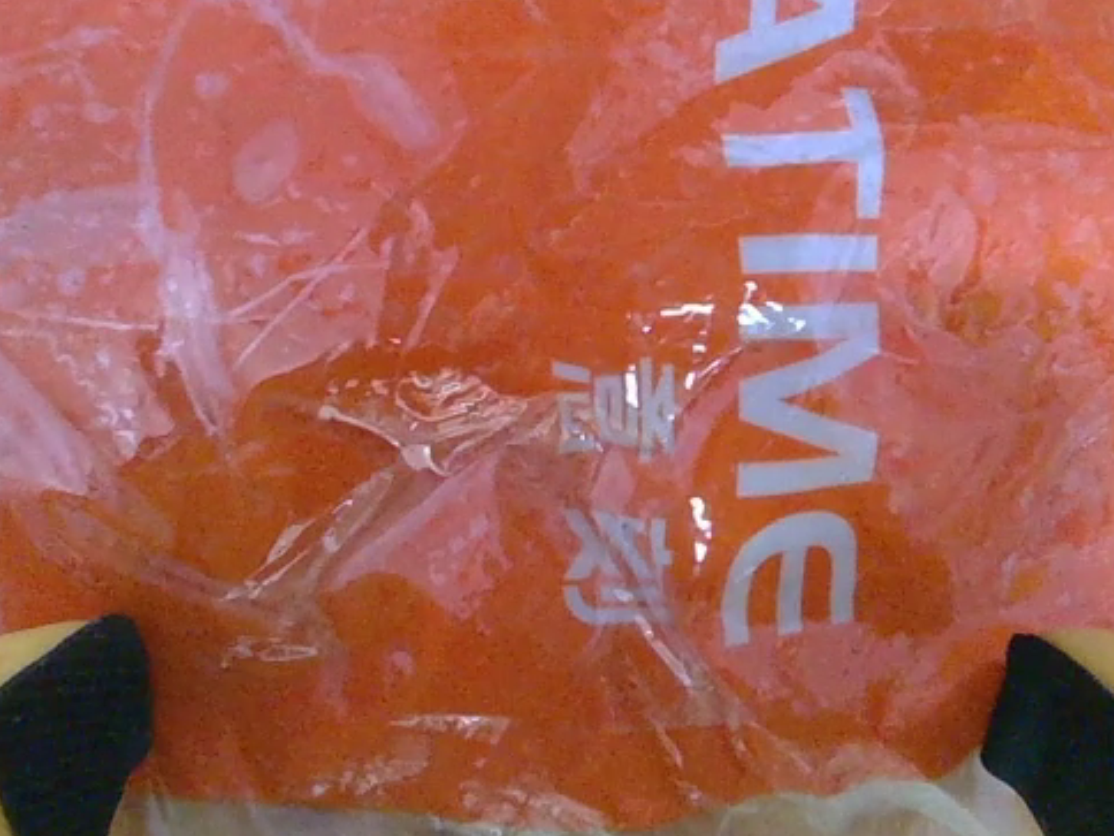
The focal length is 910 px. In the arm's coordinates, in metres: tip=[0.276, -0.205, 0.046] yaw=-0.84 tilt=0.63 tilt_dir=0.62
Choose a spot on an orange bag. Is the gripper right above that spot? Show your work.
Orange bag: at (597, 275)
Going straight down, the gripper lands at: (574, 616)
Error right in the picture ≈ 0.000 m
Error up in the picture ≈ 0.033 m
Picture right, in the arm's axes = (cos(yaw), sin(yaw)) = (cos(-0.84), sin(-0.84)) = (0.667, -0.745)
Picture up, in the arm's axes = (-sin(yaw), cos(yaw)) = (0.745, 0.667)
Move = error right × picture right + error up × picture up = 0.000 × (0.667, -0.745) + 0.033 × (0.745, 0.667) = (0.025, 0.022) m
Target = tip + move = (0.276, -0.205) + (0.025, 0.022) = (0.301, -0.183) m
Length of the move = √(0.025² + 0.022²) = 0.033 m
Lined up (within 0.02 m)? 0.033 ≥ 0.02, so no
